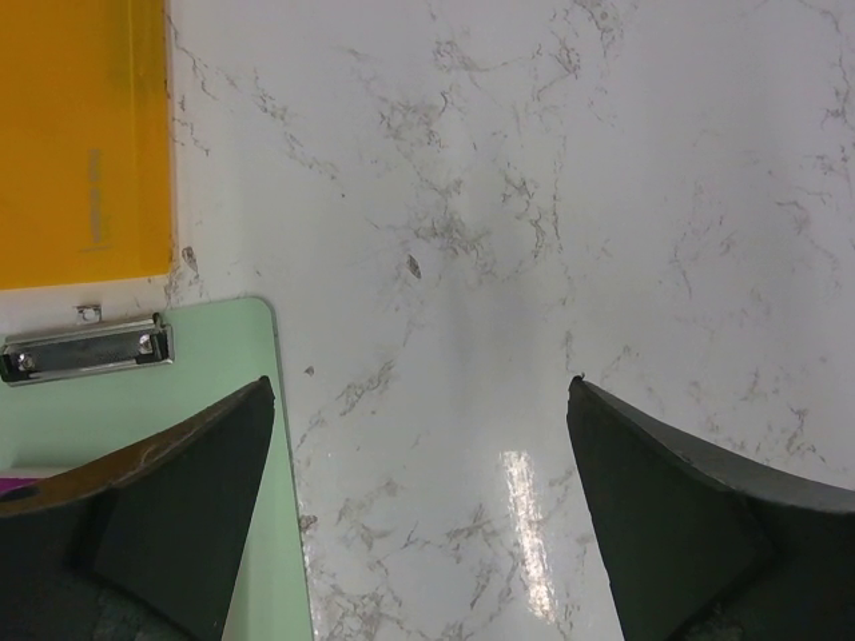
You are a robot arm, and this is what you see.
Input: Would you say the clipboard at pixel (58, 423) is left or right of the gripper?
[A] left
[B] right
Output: A
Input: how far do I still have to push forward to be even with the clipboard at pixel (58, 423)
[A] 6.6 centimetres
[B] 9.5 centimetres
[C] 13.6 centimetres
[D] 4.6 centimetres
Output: A
